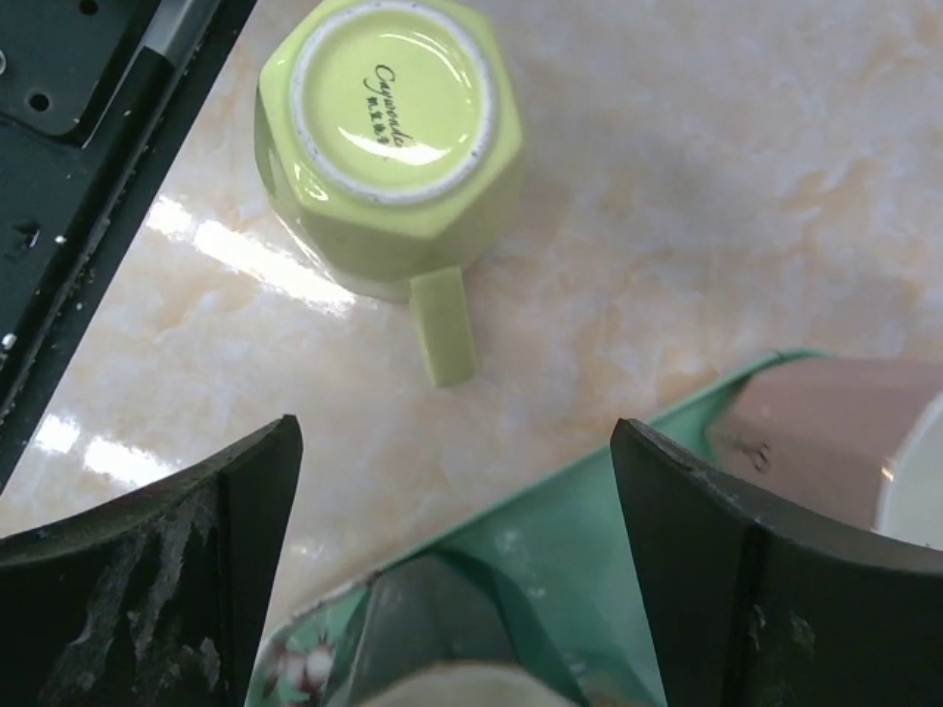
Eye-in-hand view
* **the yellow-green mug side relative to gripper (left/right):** left
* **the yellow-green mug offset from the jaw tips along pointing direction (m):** 0.04
